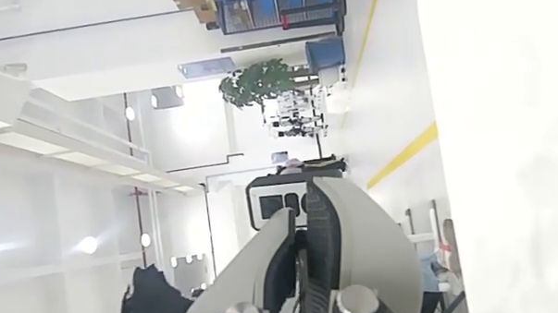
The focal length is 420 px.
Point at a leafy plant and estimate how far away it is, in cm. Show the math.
Location: (255, 83)
Opposite edges: (224, 97), (292, 71)
Apparent size = sqrt((292 - 224)**2 + (97 - 71)**2) = 73 px
Actual size ~ 108.9 cm
Distance = focal length * actual size / apparent size = 420 * 108.9 / 73 = 626.5 cm
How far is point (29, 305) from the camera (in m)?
5.056
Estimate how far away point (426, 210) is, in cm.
299.1
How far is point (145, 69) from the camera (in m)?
5.455
